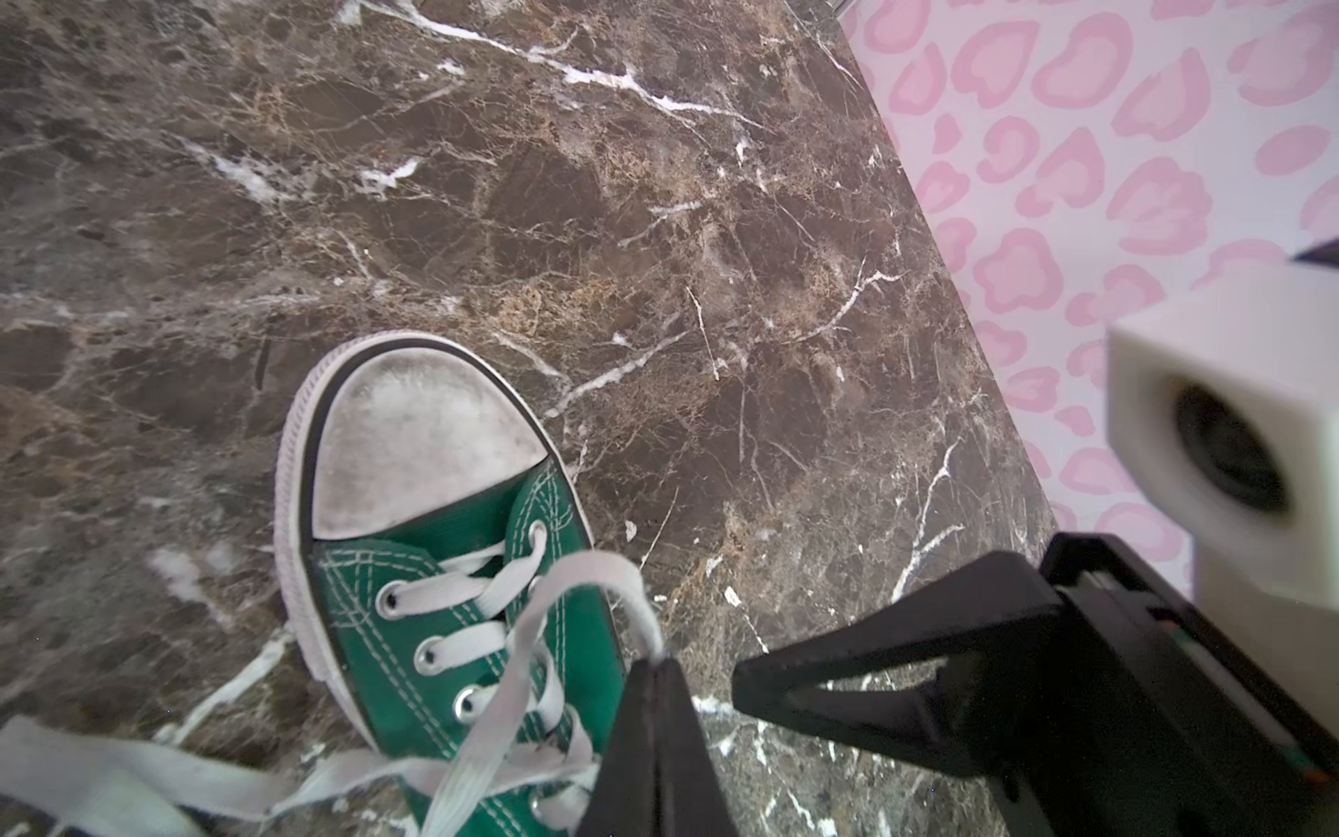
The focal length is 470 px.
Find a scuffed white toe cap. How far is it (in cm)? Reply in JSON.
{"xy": [425, 437], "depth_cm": 14.0}
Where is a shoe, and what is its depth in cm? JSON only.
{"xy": [439, 565], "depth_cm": 13.5}
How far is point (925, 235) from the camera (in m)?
0.519
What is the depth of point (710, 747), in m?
0.215
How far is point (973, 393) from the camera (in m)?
0.490
